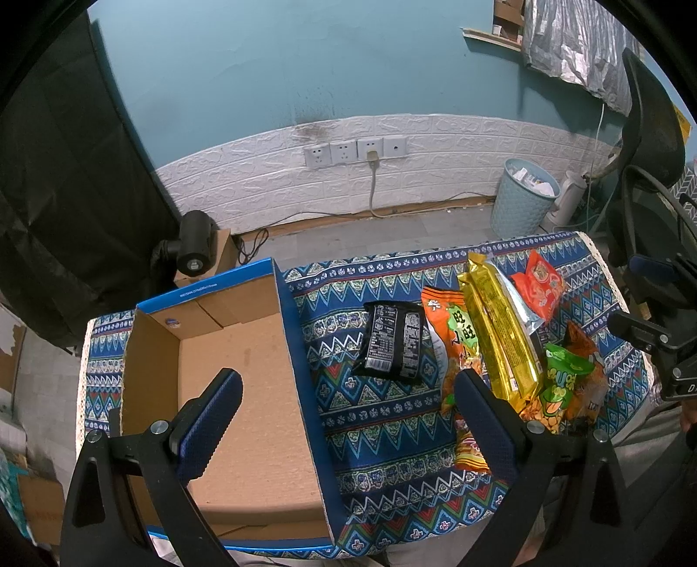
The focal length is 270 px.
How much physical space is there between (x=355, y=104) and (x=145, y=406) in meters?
0.870

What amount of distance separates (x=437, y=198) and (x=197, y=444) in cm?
112.8

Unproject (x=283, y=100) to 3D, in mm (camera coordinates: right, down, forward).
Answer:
(-183, -555, 613)

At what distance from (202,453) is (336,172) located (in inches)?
36.23

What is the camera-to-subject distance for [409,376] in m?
0.318

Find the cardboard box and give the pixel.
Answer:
(248, 384)

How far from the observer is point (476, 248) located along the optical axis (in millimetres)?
421

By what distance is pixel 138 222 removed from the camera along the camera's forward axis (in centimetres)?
61.3

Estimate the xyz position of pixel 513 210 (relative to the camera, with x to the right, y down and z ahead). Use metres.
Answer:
(0.614, -0.305, 0.814)

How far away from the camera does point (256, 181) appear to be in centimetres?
82.7

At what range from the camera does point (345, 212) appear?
1019mm

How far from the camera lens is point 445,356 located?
323 millimetres

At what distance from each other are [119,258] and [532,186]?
134.2cm

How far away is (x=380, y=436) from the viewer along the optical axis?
0.282 meters

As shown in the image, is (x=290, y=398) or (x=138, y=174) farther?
(x=138, y=174)

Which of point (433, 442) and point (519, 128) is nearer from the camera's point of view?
point (433, 442)

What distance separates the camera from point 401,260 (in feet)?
1.367

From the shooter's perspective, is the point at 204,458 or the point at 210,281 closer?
the point at 204,458
